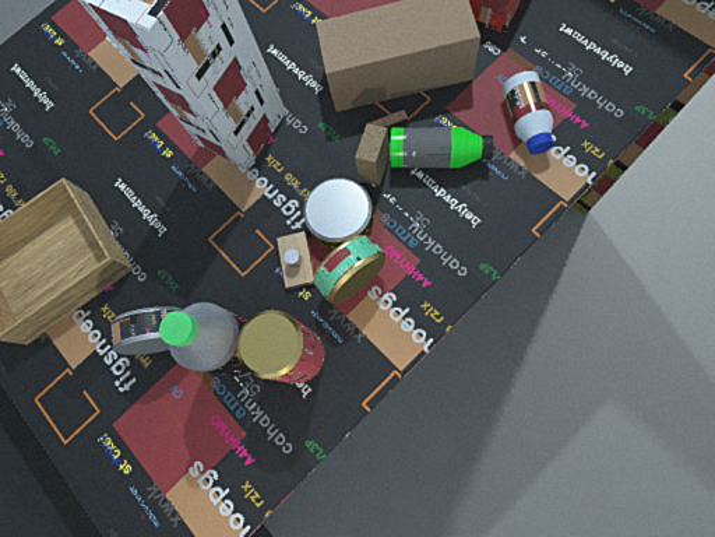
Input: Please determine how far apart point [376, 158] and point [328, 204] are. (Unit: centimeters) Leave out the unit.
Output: 8
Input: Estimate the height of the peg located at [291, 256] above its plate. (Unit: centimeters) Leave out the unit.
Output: 2
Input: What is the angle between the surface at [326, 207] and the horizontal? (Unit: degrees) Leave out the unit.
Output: 0
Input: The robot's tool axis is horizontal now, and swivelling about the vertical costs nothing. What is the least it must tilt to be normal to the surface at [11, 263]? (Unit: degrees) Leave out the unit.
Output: 90
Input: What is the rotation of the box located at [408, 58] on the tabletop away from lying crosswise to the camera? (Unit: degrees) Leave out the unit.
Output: 11
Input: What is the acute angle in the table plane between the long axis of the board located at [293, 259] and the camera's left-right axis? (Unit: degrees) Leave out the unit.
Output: 78
